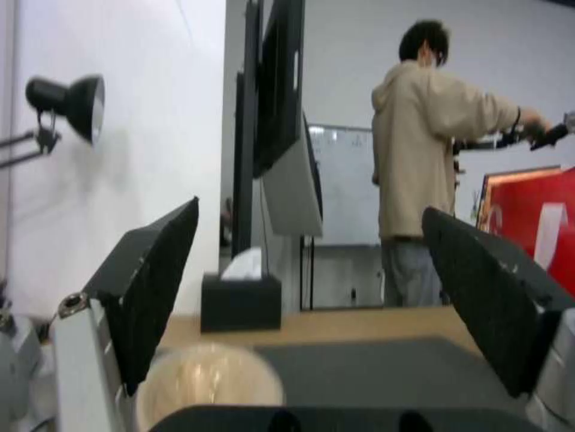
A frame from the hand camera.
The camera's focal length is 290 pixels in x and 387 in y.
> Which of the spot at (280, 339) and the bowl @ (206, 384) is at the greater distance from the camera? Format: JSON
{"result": "spot at (280, 339)"}
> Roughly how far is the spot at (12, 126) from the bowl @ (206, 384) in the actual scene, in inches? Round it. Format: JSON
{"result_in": 31}
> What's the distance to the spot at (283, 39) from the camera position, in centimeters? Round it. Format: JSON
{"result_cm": 94}
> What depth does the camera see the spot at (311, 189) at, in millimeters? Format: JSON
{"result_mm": 1881}
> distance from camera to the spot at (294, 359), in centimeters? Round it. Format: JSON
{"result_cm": 57}
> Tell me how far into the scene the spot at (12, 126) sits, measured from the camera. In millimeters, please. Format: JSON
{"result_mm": 742}
